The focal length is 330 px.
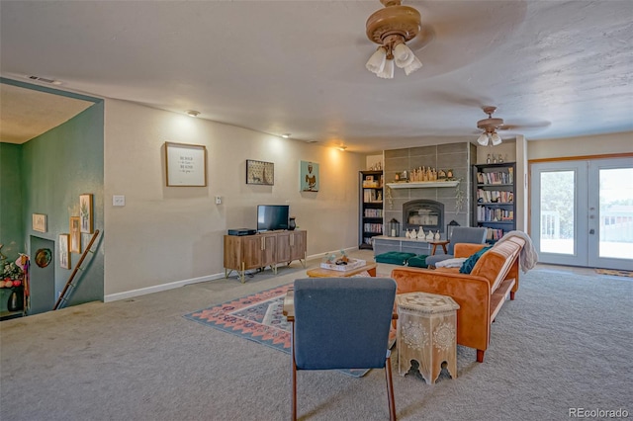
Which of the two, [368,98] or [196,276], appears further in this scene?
[196,276]

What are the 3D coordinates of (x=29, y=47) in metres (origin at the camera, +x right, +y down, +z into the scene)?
(-2.32, -1.31, 2.68)

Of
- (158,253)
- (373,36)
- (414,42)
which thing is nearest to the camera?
(373,36)

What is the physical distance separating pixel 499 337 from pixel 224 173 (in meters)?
4.32

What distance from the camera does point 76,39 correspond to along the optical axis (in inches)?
99.7

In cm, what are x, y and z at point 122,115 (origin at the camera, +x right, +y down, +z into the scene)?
(-244, -120, 416)

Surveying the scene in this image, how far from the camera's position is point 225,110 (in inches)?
179

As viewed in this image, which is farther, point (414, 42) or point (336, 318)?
point (414, 42)

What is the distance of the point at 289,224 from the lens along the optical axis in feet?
20.4

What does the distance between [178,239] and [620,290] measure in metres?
6.27

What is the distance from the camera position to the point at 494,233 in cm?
687

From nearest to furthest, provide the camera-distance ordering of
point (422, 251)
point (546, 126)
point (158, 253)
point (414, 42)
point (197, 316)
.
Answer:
point (414, 42) < point (197, 316) < point (158, 253) < point (546, 126) < point (422, 251)

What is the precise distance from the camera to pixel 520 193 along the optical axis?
21.4 ft

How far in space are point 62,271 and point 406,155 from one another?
272 inches

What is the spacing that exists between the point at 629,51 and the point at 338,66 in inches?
95.8

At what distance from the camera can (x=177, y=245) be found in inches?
188

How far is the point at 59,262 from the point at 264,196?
3465 millimetres

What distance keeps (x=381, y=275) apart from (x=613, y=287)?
3294mm

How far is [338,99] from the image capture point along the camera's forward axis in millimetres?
4078

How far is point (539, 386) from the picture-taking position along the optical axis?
2.24 metres

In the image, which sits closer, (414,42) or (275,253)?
(414,42)

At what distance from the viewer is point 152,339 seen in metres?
3.00

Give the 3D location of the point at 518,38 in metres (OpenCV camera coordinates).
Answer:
(1.54, -1.31, 2.53)
